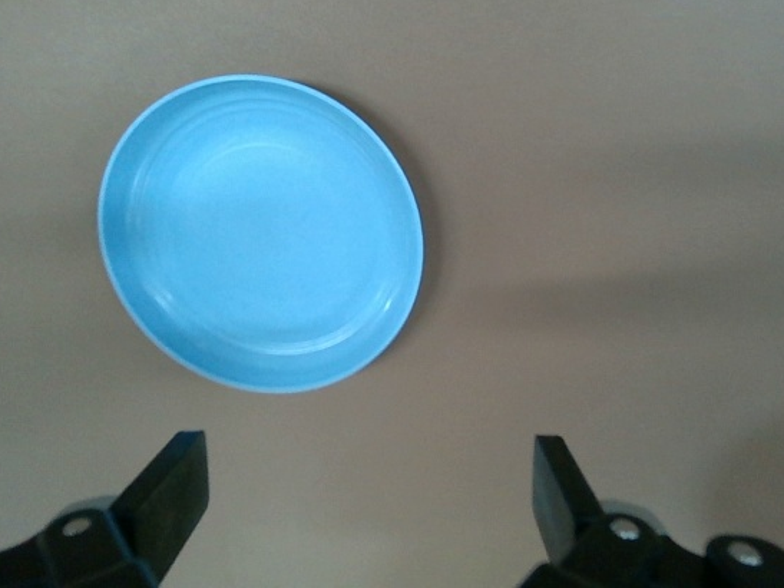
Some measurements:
With a tolerance of 4 cm, is the gripper pointed at the blue plate at x=260, y=223?
Answer: No
Would the gripper still be short of the blue plate at x=260, y=223 after advancing 10 cm in the direction it points?
Answer: Yes
